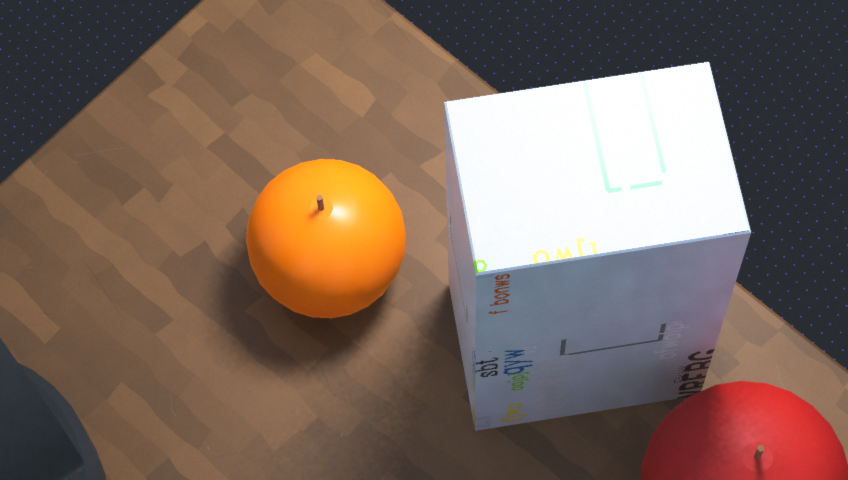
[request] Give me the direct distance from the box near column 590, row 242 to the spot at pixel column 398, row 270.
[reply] Roughly 16.3 centimetres in a straight line.
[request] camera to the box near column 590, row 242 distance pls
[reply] 68.2 centimetres, roughly.
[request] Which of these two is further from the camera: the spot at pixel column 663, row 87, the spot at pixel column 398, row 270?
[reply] I think the spot at pixel column 398, row 270.
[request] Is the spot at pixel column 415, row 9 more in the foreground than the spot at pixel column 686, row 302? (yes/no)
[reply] no
